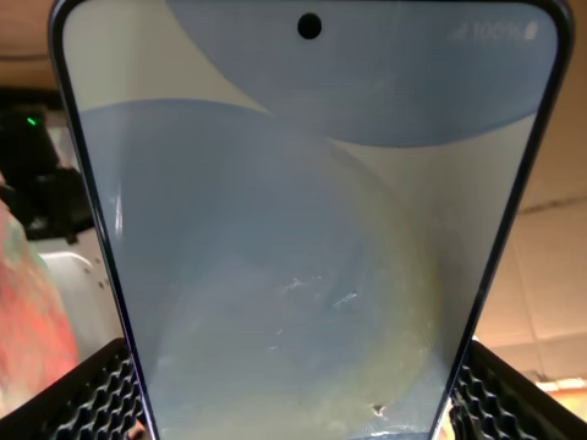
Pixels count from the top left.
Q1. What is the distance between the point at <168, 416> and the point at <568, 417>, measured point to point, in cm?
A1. 8.3

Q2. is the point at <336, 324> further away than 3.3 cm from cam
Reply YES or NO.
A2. YES

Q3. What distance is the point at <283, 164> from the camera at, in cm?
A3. 6.5

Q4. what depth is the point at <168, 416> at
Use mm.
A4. 96

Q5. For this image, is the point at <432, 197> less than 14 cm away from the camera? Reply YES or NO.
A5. YES

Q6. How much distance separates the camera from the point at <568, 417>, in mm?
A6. 65

